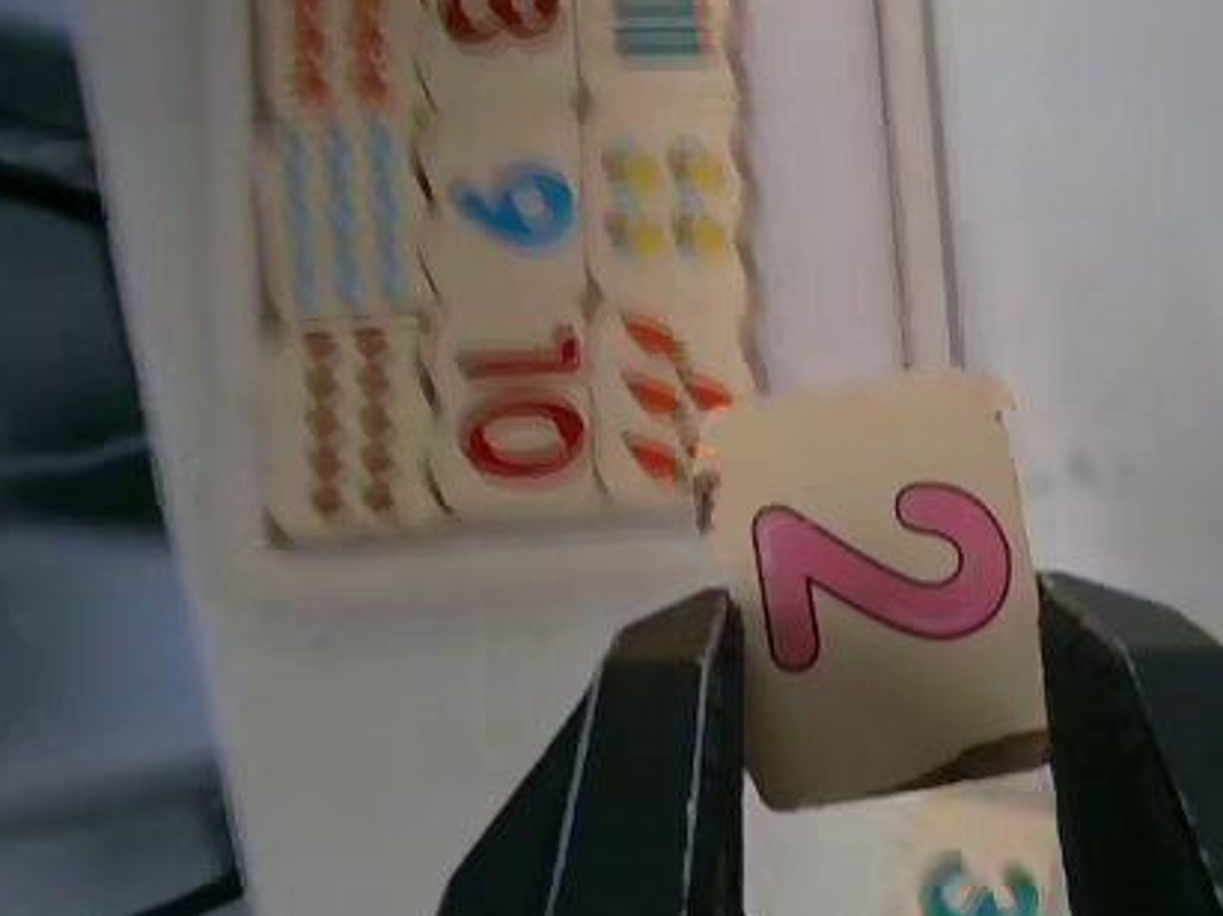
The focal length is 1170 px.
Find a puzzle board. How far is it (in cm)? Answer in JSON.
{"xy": [504, 90], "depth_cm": 20.4}
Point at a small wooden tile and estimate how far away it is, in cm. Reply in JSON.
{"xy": [980, 858], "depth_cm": 20.9}
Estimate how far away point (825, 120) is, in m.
0.21
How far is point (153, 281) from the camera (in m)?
0.20
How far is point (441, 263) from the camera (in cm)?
20.1
